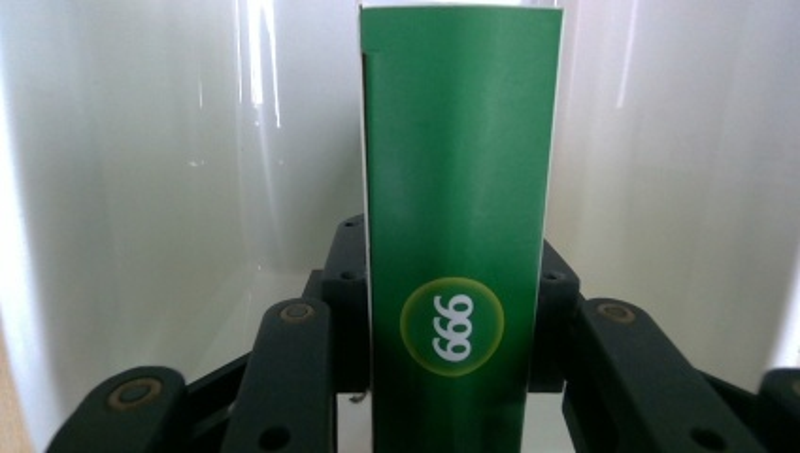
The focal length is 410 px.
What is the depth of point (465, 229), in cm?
6.6
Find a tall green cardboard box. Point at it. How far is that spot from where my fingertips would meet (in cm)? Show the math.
Where the fingertips would meet: pixel (431, 250), depth ≈ 11.2 cm
Tall green cardboard box: pixel (463, 61), depth ≈ 5.9 cm
Ahead = object depth - fingertip depth = 5.9 - 11.2 = -5.3 cm
Right of the fingertips ≈ 0.0 cm
Down from the fingertips ≈ -3.0 cm
Distance = √(ahead² + right² + down²) = √((-5.3)² + 0.0² + (-3.0)²) = 6.1 cm
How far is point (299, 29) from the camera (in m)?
0.18
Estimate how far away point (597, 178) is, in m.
0.21
